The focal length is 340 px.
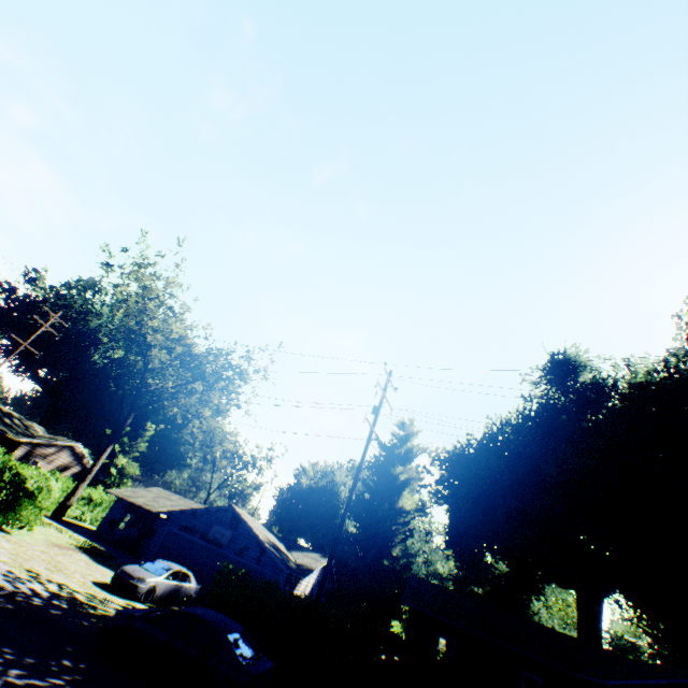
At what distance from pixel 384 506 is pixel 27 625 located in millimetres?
33493

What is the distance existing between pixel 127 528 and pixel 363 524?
2309 centimetres

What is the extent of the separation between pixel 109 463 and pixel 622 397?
233 ft

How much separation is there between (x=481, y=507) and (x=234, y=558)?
20.7 metres

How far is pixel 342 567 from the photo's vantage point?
1443 inches

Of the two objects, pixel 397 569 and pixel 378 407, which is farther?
pixel 397 569

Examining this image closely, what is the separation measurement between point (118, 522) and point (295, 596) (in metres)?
27.4

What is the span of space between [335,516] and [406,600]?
3316cm

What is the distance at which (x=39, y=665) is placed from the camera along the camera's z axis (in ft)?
24.3

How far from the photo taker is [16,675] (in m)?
6.75

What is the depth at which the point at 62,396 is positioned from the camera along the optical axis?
60688mm

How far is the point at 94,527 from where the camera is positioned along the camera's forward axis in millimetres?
37031

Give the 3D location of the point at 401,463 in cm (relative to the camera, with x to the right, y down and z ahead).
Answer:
(721, 1503, 4312)

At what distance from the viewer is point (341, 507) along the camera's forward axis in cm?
5625

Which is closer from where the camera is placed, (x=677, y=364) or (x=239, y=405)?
(x=677, y=364)

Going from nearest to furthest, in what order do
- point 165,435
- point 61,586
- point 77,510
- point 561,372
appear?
point 61,586
point 561,372
point 77,510
point 165,435

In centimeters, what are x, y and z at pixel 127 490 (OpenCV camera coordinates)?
(-2153, 1458, 3419)

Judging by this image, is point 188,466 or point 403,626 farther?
point 188,466

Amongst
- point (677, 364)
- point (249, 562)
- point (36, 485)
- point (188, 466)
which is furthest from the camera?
point (188, 466)

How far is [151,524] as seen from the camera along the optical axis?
102 ft

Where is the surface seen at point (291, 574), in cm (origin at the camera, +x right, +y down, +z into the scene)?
(-371, 1642, 2450)

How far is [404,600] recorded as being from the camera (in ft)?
76.0

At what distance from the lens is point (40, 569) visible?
13.9 m
